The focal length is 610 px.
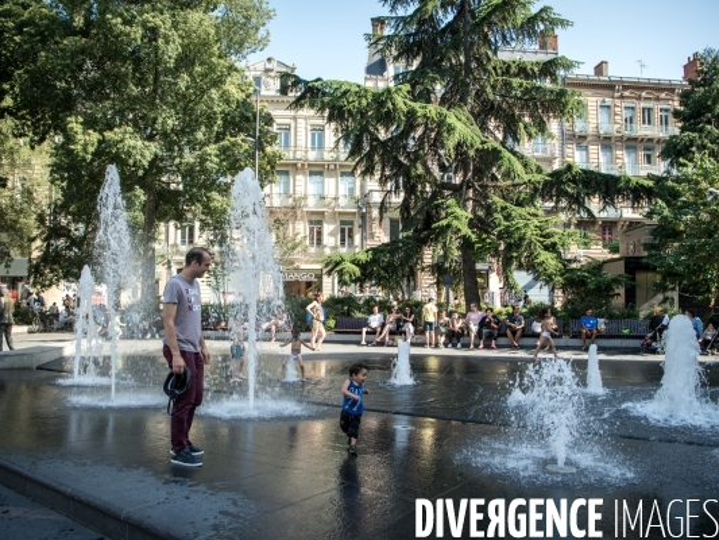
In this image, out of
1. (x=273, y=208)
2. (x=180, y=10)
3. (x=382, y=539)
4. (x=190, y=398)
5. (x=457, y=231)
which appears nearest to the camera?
(x=382, y=539)

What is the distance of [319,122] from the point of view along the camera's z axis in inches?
1891

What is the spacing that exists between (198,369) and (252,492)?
1.47 meters

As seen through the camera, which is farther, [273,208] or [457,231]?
[273,208]

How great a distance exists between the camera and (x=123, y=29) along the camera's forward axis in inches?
888

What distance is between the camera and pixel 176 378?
5.42 meters

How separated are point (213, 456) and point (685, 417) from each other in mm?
5989

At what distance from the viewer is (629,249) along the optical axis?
29083 mm

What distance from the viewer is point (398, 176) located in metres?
22.6

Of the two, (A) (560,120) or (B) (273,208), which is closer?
(A) (560,120)

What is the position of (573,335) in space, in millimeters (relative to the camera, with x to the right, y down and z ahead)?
(7346, 2241, 20898)

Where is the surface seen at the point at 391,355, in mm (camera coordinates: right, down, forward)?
(910, 2408, 17169)

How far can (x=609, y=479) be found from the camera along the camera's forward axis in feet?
16.6

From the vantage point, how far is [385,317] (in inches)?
900

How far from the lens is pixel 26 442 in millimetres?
6191

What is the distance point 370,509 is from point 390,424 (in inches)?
124

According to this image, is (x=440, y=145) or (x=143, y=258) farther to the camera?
(x=143, y=258)

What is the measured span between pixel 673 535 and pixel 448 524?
4.77 feet

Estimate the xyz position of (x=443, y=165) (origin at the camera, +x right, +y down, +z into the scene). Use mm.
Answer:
(3099, -3875, 22631)

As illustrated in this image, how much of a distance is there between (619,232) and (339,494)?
147 ft

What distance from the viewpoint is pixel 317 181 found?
47.9 metres

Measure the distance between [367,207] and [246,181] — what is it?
34329 millimetres

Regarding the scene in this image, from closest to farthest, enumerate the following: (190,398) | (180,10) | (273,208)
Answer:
(190,398) < (180,10) < (273,208)
